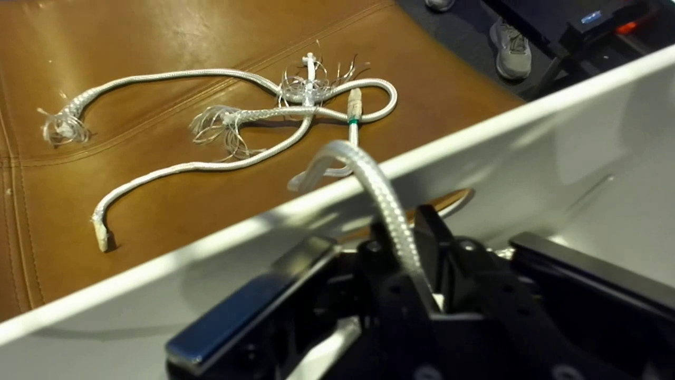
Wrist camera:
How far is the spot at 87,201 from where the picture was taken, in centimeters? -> 32.4 centimeters
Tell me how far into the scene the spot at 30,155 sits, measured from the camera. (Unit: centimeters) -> 34.1 centimeters
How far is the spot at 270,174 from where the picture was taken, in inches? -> 12.9 inches
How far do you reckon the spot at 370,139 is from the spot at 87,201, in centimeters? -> 24.4 centimeters
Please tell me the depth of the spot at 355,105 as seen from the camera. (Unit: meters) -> 0.341 meters
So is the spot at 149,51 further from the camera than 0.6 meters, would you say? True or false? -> false
